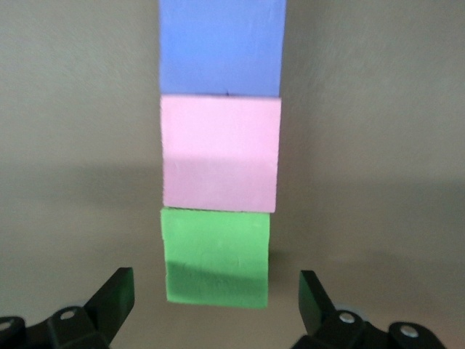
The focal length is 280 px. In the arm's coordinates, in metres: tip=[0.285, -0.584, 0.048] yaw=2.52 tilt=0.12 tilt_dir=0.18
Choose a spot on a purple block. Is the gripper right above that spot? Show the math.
Purple block: pixel (220, 154)
Where the gripper would land: (217, 284)
Error right in the image ~ 0.005 m
Error up in the image ~ 0.077 m
Image right, in the arm's axes = (cos(yaw), sin(yaw)) = (cos(2.52), sin(2.52)) = (-0.813, 0.582)
Image up, in the arm's axes = (-sin(yaw), cos(yaw)) = (-0.582, -0.813)
Move = error right * image right + error up * image up = 0.005 * (-0.813, 0.582) + 0.077 * (-0.582, -0.813) = (-0.049, -0.060) m
Target = tip + move = (0.285, -0.584) + (-0.049, -0.060) = (0.236, -0.644) m
Length of the move = sqrt((-0.049)**2 + (-0.060)**2) = 0.077 m
Lined up (within 0.02 m)? 0.077 >= 0.02, so no
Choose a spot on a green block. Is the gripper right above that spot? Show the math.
Green block: pixel (216, 250)
Where the gripper would land: (217, 284)
Error right in the image ~ 0.001 m
Error up in the image ~ 0.024 m
Image right, in the arm's axes = (cos(yaw), sin(yaw)) = (cos(2.52), sin(2.52)) = (-0.813, 0.582)
Image up, in the arm's axes = (-sin(yaw), cos(yaw)) = (-0.582, -0.813)
Move = error right * image right + error up * image up = 0.001 * (-0.813, 0.582) + 0.024 * (-0.582, -0.813) = (-0.015, -0.019) m
Target = tip + move = (0.285, -0.584) + (-0.015, -0.019) = (0.270, -0.603) m
Length of the move = sqrt((-0.015)**2 + (-0.019)**2) = 0.024 m
Lined up (within 0.02 m)? 0.024 >= 0.02, so no
